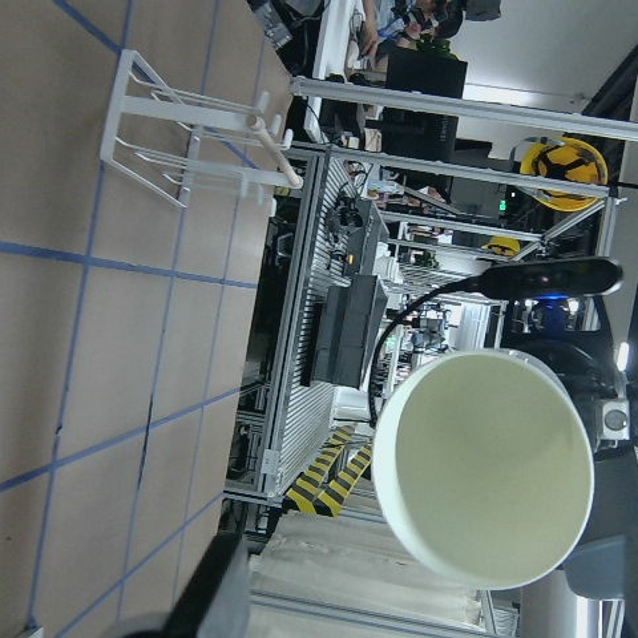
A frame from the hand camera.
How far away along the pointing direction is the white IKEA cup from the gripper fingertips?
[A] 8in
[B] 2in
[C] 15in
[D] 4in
D

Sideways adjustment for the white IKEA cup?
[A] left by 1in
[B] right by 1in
B

